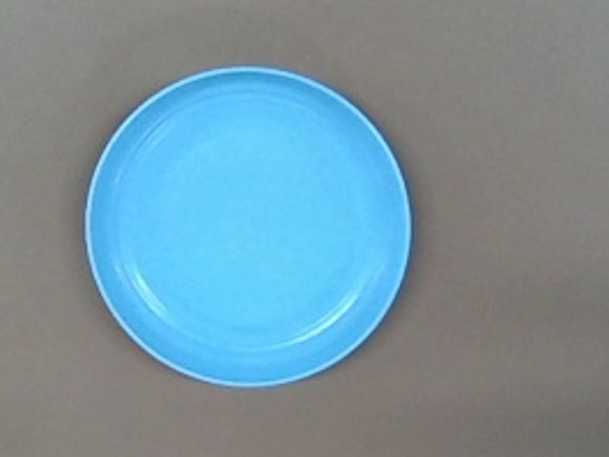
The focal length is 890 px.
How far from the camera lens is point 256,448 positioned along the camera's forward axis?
0.599 metres

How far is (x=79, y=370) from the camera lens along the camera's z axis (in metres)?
0.586

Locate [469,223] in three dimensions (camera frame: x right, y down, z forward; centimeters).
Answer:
(10.5, -0.2, 57.6)

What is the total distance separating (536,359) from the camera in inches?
23.31

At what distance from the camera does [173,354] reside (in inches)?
22.47

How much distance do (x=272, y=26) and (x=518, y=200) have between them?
7.43 inches

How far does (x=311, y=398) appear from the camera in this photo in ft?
1.948

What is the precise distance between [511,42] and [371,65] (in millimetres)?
86

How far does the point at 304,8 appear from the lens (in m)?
0.551

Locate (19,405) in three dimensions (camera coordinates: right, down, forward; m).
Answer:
(-0.194, 0.120, 0.590)

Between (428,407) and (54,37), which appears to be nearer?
(54,37)

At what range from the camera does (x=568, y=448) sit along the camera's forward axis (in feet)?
1.981

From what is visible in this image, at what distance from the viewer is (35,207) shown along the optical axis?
1.861ft

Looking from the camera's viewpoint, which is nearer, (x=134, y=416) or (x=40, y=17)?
(x=40, y=17)

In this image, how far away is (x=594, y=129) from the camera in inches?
22.34

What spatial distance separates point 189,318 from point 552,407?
251 millimetres

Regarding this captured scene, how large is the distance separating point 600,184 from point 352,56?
6.95 inches

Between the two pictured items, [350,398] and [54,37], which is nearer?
[54,37]

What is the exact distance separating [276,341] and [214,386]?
56 mm

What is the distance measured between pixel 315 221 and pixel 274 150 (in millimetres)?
52

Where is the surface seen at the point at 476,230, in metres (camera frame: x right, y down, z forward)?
(0.110, 0.002, 0.577)
